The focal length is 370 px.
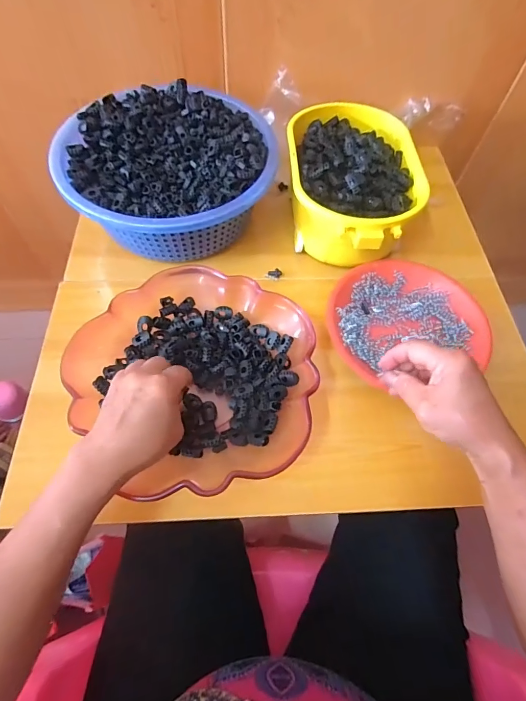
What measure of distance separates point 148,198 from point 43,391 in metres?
0.253

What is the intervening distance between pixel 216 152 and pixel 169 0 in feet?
0.682

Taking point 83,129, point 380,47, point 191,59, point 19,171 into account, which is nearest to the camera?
point 83,129

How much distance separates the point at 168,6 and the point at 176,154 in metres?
0.196

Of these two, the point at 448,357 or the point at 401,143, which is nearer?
the point at 448,357

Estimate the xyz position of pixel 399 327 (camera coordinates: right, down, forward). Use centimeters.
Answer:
(17.3, -2.9, 46.9)

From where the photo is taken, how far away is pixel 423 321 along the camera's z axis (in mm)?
477

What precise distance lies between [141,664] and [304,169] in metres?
0.613

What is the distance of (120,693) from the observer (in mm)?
384

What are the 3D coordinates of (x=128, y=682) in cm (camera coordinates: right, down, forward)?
(-14.2, 35.0, 39.1)

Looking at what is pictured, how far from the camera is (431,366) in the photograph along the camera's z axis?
315 mm

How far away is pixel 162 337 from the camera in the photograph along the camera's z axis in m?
0.436

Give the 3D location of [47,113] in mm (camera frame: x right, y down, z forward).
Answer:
(-352, -387, 605)

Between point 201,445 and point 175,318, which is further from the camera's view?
point 175,318

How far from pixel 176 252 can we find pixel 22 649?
1.319 ft

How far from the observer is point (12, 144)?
24.68 inches

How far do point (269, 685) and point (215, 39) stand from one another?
0.755 metres

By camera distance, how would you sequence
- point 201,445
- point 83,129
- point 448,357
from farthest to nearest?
point 83,129 > point 201,445 > point 448,357

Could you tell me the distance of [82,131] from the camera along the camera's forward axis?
1.587ft

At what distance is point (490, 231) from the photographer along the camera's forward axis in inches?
48.07

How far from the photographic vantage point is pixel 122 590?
42.3 centimetres

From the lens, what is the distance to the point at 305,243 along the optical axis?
503 mm

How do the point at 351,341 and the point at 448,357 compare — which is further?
the point at 351,341
